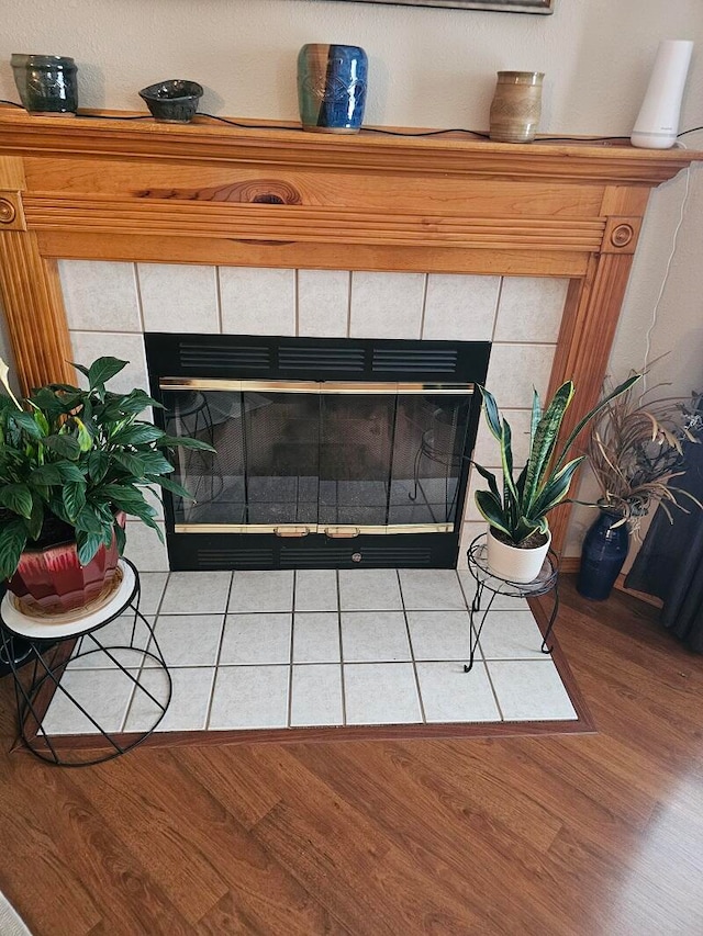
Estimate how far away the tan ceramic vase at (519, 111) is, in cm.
156.9
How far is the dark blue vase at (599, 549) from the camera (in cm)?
211.1
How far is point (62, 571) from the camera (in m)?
1.440
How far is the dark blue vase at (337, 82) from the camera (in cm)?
151.1
